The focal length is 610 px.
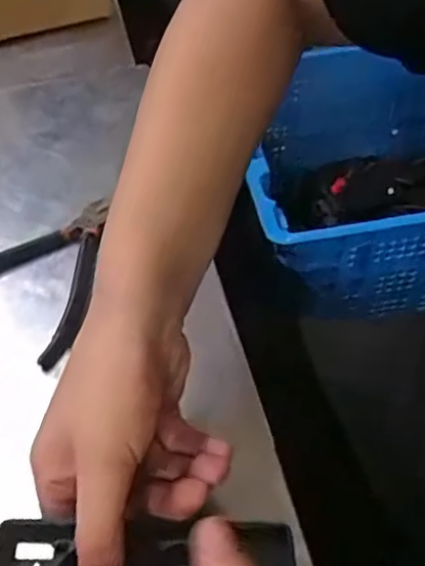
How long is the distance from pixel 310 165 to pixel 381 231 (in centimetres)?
37.6

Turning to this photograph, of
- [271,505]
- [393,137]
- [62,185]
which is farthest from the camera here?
[393,137]

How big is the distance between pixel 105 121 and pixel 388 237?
0.37 metres

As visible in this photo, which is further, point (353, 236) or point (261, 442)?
point (353, 236)

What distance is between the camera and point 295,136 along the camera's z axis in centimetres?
101.2

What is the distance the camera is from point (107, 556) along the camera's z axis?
0.885 feet

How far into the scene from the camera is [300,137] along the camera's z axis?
101.4 cm

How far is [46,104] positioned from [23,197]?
13.9 centimetres

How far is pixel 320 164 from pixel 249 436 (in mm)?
772

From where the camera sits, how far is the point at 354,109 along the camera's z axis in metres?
0.96

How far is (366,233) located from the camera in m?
0.73

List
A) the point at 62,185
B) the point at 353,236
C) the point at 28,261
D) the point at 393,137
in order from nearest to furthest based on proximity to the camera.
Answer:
the point at 28,261 < the point at 62,185 < the point at 353,236 < the point at 393,137

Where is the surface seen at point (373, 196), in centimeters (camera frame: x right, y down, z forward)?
(27.0, -14.9, 102.9)

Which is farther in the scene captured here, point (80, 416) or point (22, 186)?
point (22, 186)

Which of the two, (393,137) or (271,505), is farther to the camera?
(393,137)

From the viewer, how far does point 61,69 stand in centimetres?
64.8

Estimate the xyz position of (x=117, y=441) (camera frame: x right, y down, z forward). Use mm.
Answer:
(-43, 70, 278)

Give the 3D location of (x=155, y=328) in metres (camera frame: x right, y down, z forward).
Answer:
(-0.028, 0.021, 0.299)

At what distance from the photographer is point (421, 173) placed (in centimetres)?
113.8

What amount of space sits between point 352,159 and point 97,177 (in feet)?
2.21

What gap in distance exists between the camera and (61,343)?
0.40 meters

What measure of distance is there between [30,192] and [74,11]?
287 millimetres

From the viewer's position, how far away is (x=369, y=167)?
108.6 cm
